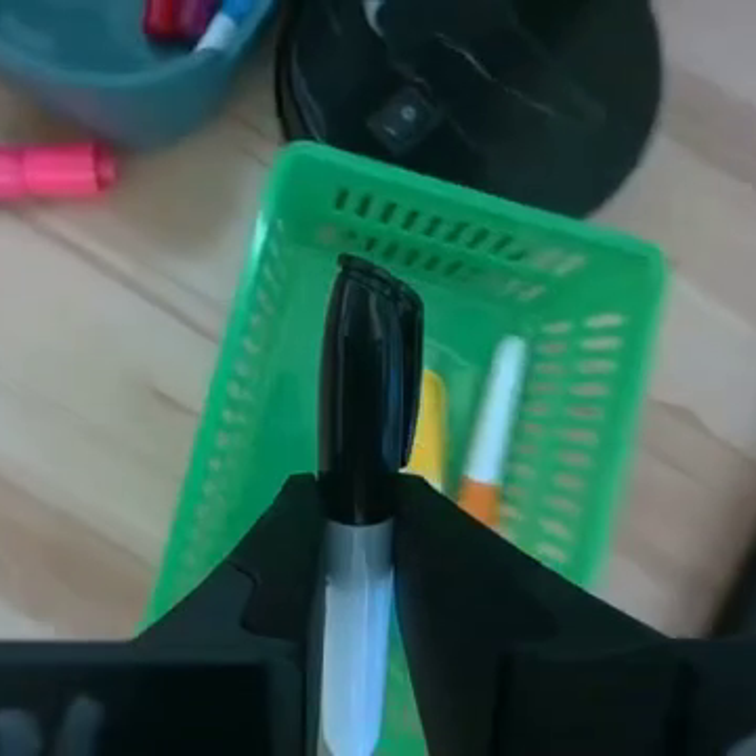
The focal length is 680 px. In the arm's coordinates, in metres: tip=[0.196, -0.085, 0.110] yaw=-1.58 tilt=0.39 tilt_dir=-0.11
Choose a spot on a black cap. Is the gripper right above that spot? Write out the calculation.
Black cap: pixel (358, 389)
Where the gripper would land: (359, 498)
Gap right in the picture ~ -0.002 m
Gap up in the picture ~ 0.018 m
Picture right, in the arm's axes = (cos(yaw), sin(yaw)) = (cos(-1.58), sin(-1.58)) = (-0.009, -1.000)
Picture up, in the arm's axes = (-sin(yaw), cos(yaw)) = (1.000, -0.009)
Move = gap right * picture right + gap up * picture up = -0.002 * (-0.009, -1.000) + 0.018 * (1.000, -0.009) = (0.018, 0.002) m
Target = tip + move = (0.196, -0.085) + (0.018, 0.002) = (0.214, -0.083) m
Distance to move = sqrt(0.018**2 + 0.002**2) = 0.018 m
Lined up (within 0.02 m)? 0.018 < 0.02, so yes
